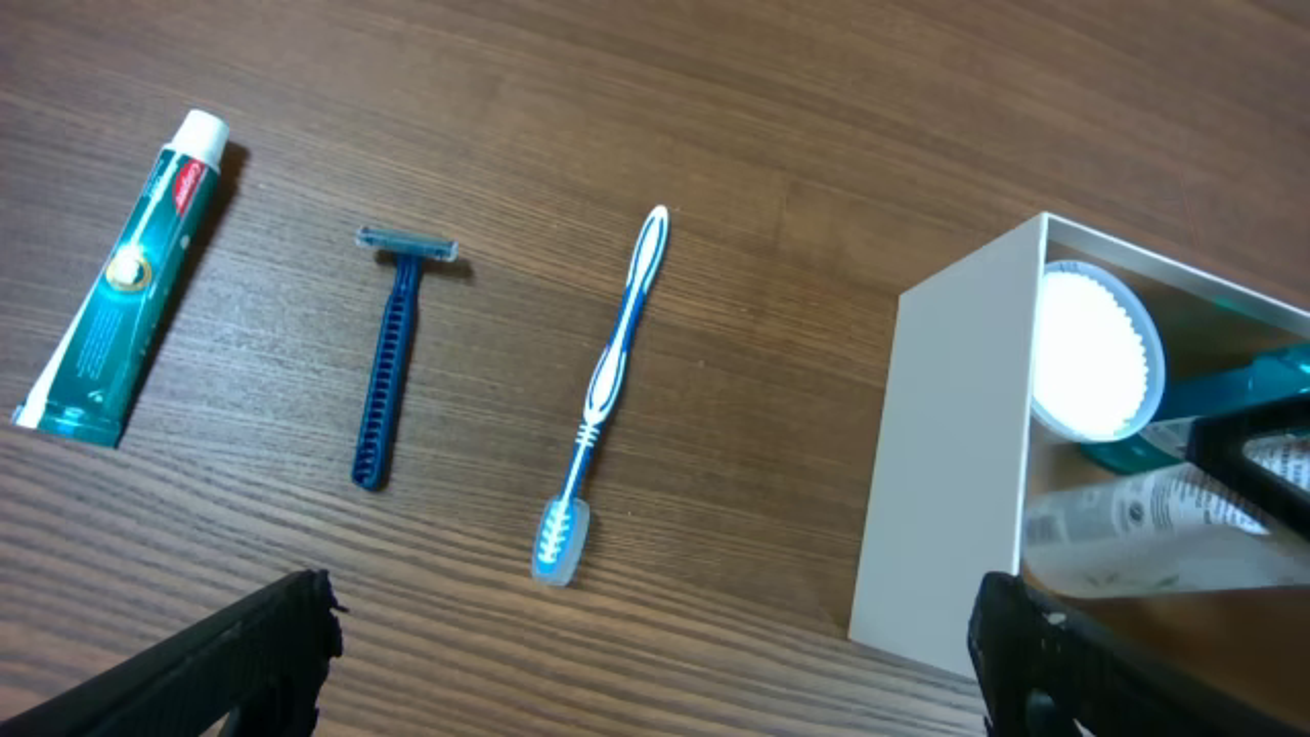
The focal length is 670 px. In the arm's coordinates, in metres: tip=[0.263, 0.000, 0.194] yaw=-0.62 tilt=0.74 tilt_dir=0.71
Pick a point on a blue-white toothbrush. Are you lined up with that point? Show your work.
Blue-white toothbrush: at (561, 533)
Going straight down, the gripper lands at: (553, 564)
Error right in the picture ≈ 0.003 m
Error up in the picture ≈ 0.012 m
Picture right, in the arm's axes = (cos(yaw), sin(yaw)) = (cos(-0.62), sin(-0.62)) = (0.814, -0.581)
Picture up, in the arm's axes = (-sin(yaw), cos(yaw)) = (0.581, 0.814)
Move = error right * picture right + error up * picture up = 0.003 * (0.814, -0.581) + 0.012 * (0.581, 0.814) = (0.009, 0.008) m
New position = tip + move = (0.263, 0.000) + (0.009, 0.008) = (0.272, 0.008) m
Length of the move = sqrt(0.009^2 + 0.008^2) = 0.012 m
Lined up (within 0.02 m)? 0.012 < 0.02, so yes
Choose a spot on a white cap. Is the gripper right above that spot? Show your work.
White cap: at (197, 142)
Going straight down, the gripper lands at: (553, 564)
Error right in the picture ≈ -0.159 m
Error up in the picture ≈ 0.170 m
Picture right, in the arm's axes = (cos(yaw), sin(yaw)) = (cos(-0.62), sin(-0.62)) = (0.814, -0.581)
Picture up, in the arm's axes = (-sin(yaw), cos(yaw)) = (0.581, 0.814)
Move = error right * picture right + error up * picture up = -0.159 * (0.814, -0.581) + 0.170 * (0.581, 0.814) = (-0.031, 0.231) m
New position = tip + move = (0.263, 0.000) + (-0.031, 0.231) = (0.232, 0.231) m
Length of the move = sqrt((-0.031)^2 + 0.231^2) = 0.233 m
Lined up (within 0.02 m)? 0.233 >= 0.02, so no
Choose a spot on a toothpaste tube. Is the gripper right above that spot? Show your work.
Toothpaste tube: at (78, 398)
Going straight down, the gripper lands at: (553, 564)
Error right in the picture ≈ -0.188 m
Error up in the picture ≈ 0.060 m
Picture right, in the arm's axes = (cos(yaw), sin(yaw)) = (cos(-0.62), sin(-0.62)) = (0.814, -0.581)
Picture up, in the arm's axes = (-sin(yaw), cos(yaw)) = (0.581, 0.814)
Move = error right * picture right + error up * picture up = -0.188 * (0.814, -0.581) + 0.060 * (0.581, 0.814) = (-0.118, 0.158) m
New position = tip + move = (0.263, 0.000) + (-0.118, 0.158) = (0.145, 0.158) m
Length of the move = sqrt((-0.118)^2 + 0.158^2) = 0.197 m
Lined up (within 0.02 m)? 0.197 >= 0.02, so no
